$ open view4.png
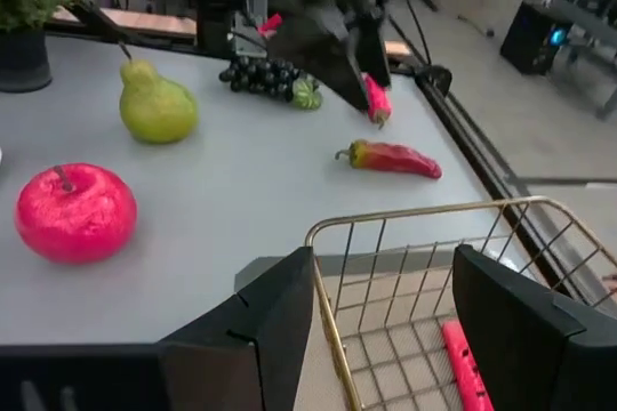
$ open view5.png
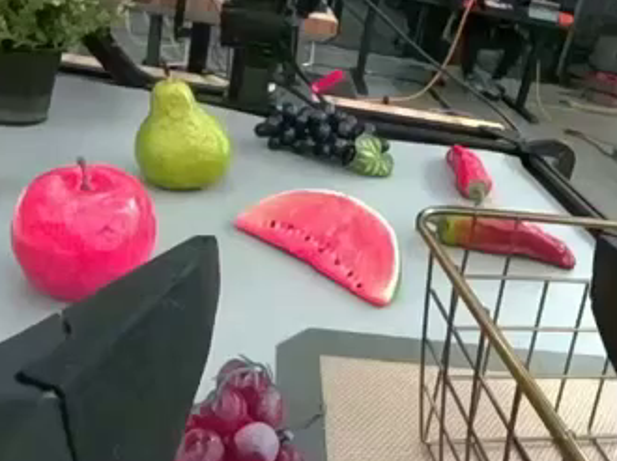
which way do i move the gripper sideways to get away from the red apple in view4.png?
right
